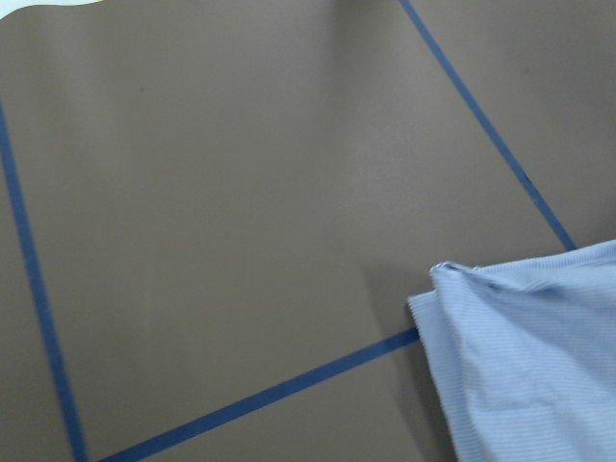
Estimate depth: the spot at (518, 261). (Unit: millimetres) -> It's 356 millimetres away.
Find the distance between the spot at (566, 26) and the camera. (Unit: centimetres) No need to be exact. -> 46 centimetres, roughly.
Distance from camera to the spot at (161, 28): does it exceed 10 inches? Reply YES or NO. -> YES
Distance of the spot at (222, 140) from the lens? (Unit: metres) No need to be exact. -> It's 0.39 metres away.
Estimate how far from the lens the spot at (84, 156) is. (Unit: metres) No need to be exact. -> 0.37 metres.
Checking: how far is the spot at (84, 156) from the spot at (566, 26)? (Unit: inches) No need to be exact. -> Straight line: 19 inches.
